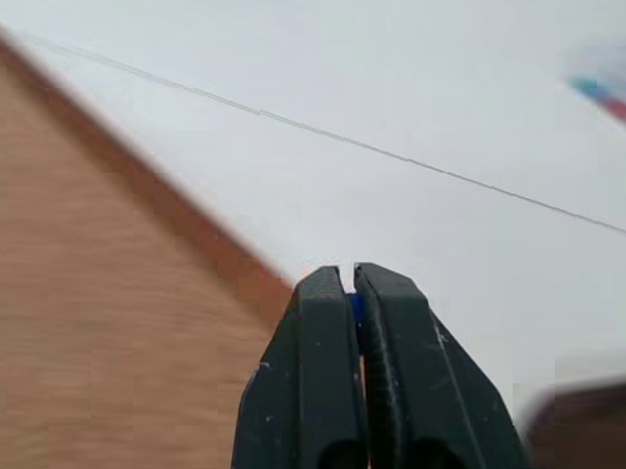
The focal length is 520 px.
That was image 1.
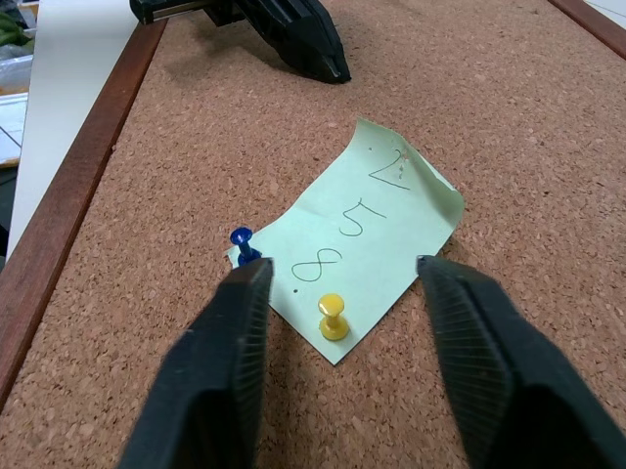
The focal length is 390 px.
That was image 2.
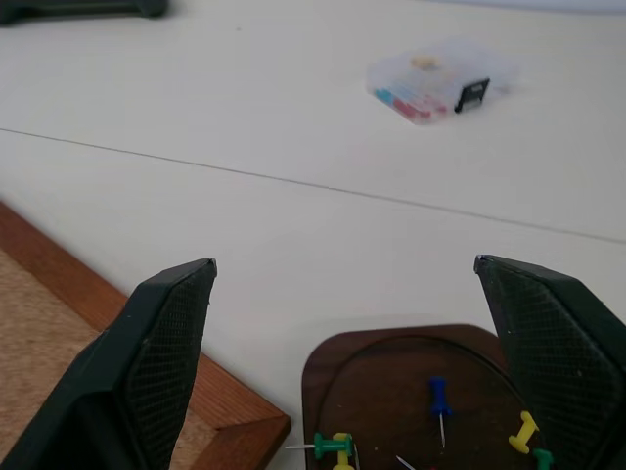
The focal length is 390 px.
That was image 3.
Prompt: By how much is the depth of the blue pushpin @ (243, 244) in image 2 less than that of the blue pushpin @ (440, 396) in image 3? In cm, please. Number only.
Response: 4.0

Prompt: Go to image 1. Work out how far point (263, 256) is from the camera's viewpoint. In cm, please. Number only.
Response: 21.3

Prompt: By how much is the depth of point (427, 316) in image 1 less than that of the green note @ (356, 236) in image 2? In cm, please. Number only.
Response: 5.5

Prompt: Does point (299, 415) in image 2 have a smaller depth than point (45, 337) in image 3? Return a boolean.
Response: True

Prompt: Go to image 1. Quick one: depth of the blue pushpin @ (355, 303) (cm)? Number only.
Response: 8.4

